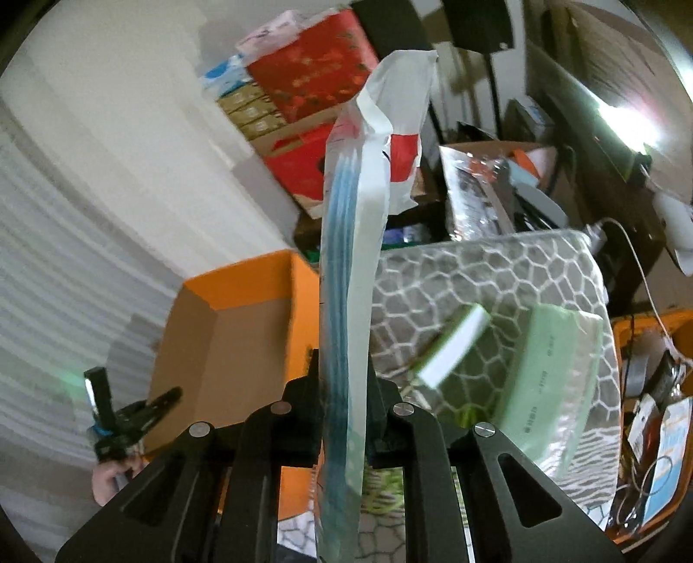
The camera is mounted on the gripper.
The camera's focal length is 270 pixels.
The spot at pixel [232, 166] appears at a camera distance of 607 mm.
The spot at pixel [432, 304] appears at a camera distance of 296 mm.
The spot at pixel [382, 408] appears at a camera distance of 73 mm.
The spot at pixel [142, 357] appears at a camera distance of 480 mm.
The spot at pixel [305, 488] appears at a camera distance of 228 mm.
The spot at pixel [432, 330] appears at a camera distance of 282 mm.
